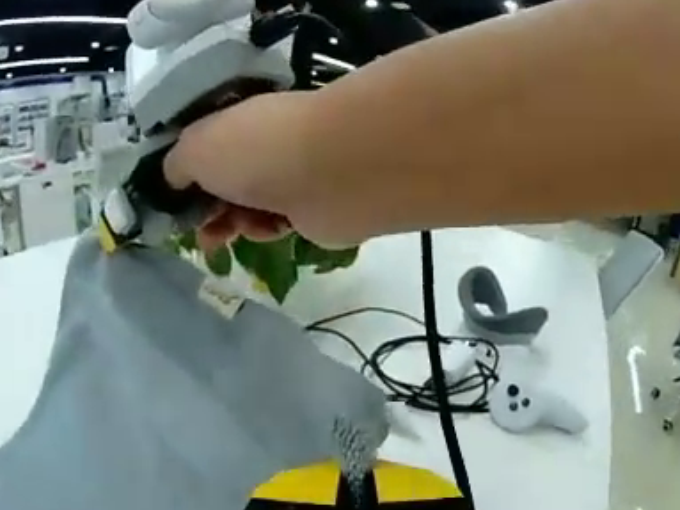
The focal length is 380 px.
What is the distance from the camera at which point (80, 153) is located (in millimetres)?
2432

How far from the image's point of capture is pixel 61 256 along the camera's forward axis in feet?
2.38

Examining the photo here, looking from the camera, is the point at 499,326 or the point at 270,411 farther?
the point at 499,326

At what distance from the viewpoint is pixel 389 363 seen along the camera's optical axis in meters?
0.51

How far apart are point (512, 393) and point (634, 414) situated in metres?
2.08

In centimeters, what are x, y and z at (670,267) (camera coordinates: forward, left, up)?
(398.6, -483.5, -4.0)

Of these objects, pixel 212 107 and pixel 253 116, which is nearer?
pixel 253 116

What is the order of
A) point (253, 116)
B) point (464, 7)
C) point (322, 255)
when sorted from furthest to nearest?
point (464, 7)
point (322, 255)
point (253, 116)

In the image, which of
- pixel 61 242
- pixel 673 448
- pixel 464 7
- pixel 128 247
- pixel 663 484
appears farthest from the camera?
pixel 464 7

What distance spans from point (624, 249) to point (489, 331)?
84.4 cm

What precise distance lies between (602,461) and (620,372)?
7.804 ft

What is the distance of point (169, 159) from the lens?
0.16m

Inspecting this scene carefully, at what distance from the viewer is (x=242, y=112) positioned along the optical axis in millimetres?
126

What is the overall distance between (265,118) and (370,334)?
491mm

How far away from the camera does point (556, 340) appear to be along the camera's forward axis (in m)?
0.61

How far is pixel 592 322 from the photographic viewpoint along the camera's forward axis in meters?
0.71

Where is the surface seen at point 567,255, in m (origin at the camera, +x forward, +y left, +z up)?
(1.291, -0.885, 0.017)

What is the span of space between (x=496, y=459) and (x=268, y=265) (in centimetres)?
36.7

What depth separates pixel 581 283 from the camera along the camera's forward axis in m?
0.96

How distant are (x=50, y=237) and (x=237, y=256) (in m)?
2.32

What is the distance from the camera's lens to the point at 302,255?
1.606 ft

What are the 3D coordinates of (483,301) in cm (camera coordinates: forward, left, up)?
(64.2, -25.8, -8.1)

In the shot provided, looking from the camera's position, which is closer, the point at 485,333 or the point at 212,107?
the point at 212,107
